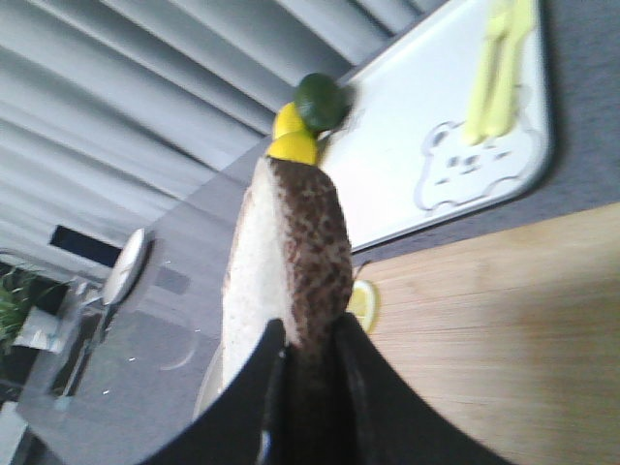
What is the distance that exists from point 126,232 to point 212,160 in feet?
2.111

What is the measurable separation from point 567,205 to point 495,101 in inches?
4.70

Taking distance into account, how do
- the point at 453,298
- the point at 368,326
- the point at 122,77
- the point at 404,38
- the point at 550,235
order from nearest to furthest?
the point at 550,235
the point at 453,298
the point at 368,326
the point at 404,38
the point at 122,77

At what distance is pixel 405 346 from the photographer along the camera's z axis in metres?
0.331

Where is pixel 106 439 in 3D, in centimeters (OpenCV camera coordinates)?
(-35.4, 38.4, 84.8)

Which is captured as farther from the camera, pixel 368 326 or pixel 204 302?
pixel 204 302

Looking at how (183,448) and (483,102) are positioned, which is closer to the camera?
(183,448)

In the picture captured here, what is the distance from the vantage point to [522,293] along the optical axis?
274 mm

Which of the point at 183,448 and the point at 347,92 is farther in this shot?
the point at 347,92

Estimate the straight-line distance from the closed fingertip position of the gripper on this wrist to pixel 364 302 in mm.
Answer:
271

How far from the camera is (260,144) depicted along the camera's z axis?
0.854m

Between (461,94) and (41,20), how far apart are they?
2.146 ft

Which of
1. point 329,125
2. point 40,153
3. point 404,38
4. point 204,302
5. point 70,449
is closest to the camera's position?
point 404,38

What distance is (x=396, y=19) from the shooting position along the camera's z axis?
0.598m

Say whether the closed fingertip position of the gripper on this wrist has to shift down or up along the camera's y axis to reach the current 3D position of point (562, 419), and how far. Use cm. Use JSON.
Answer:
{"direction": "down", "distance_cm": 6.2}

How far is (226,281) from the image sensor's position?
0.154m

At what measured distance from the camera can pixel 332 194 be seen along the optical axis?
11.1 centimetres

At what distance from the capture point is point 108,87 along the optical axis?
2.746 ft

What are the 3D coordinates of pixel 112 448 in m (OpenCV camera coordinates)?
(-0.321, 0.374, 0.795)

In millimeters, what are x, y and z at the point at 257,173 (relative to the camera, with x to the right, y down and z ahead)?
(-14, -13, 134)

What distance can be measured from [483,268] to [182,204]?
929mm

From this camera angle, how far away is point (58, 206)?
1421 millimetres

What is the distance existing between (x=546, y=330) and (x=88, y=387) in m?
1.167

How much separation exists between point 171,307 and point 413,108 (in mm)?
558

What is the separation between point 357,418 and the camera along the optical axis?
0.245ft

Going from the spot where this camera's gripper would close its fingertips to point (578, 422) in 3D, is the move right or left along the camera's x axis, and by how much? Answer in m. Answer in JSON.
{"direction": "right", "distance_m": 0.122}

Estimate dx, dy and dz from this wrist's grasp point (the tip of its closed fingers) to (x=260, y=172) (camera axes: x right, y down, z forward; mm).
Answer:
(-16, -45, 13)
